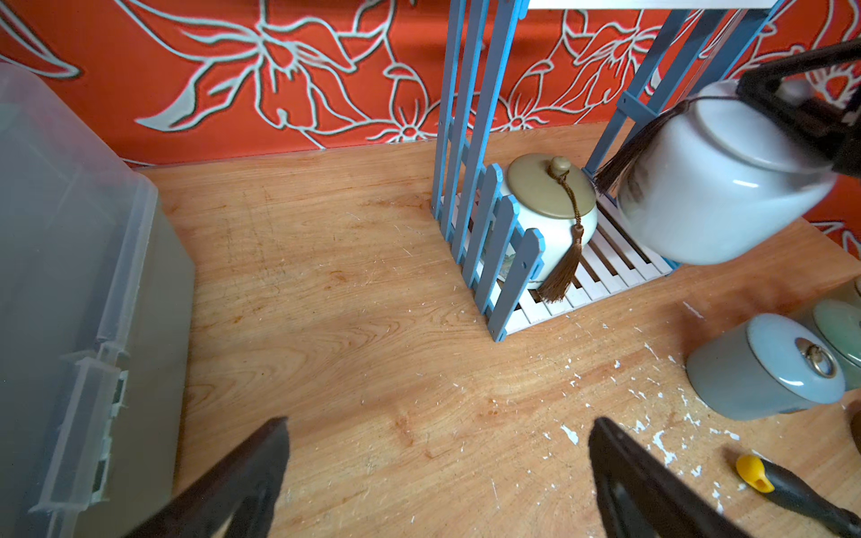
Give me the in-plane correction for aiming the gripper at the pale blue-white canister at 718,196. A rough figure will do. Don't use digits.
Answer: two hundred twenty-four millimetres to the right, twenty-two millimetres up
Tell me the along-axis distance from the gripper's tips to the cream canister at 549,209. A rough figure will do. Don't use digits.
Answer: two hundred twenty-two millimetres
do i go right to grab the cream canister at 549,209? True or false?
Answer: true
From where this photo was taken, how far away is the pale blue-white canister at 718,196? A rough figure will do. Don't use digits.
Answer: two hundred thirty-nine millimetres
